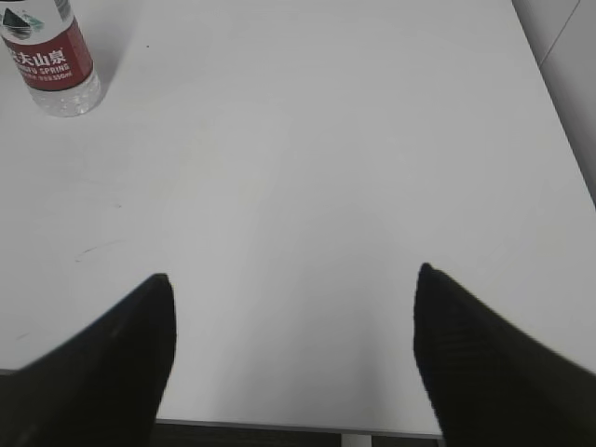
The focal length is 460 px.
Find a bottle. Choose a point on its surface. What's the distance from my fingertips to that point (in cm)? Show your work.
Where the fingertips would meet: pixel (295, 302), depth ~ 12.1 cm
Bottle: pixel (52, 60), depth ~ 36.4 cm
Ahead = object depth - fingertip depth = 36.4 - 12.1 = 24.3 cm
Right of the fingertips ~ -19.4 cm
Down from the fingertips ~ -14.1 cm
Distance = sqrt(ahead**2 + right**2 + down**2) = sqrt(24.3**2 + (-19.4)**2 + (-14.1)**2) = 34.1 cm
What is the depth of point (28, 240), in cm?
35.2
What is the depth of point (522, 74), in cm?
51.7
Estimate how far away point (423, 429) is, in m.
0.297
